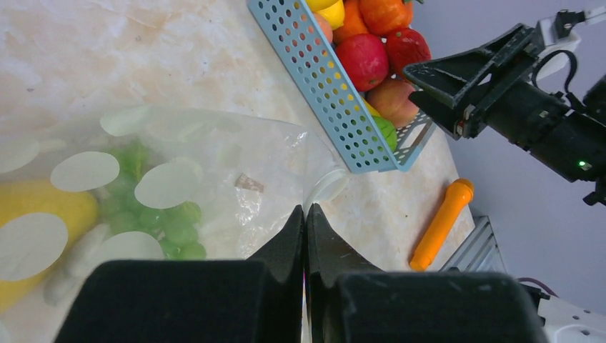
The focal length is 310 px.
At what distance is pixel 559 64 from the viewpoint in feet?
1.143

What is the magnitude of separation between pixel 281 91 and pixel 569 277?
0.713 m

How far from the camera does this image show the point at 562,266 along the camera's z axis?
2.122 ft

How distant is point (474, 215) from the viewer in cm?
73.8

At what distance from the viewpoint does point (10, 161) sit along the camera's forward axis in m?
0.222

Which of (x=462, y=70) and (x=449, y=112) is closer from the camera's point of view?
(x=462, y=70)

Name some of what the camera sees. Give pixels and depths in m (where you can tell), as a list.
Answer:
- white zipper strip (330,188)
- yellow fruit (43,210): 0.211 m

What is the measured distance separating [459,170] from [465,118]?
448mm

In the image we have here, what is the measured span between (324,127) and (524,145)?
0.756 ft

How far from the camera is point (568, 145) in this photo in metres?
0.290

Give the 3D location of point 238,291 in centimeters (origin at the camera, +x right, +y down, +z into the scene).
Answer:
(-0.7, 1.3, 3.2)

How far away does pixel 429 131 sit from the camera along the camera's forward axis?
45.2cm

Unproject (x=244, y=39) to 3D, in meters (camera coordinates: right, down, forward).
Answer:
(-0.077, -0.161, 0.374)

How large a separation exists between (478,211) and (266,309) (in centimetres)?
81.8

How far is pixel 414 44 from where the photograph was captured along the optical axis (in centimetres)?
41.8

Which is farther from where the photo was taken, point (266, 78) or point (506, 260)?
point (506, 260)

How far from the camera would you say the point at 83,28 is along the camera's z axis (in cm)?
26.6

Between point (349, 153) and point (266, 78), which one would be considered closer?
point (266, 78)
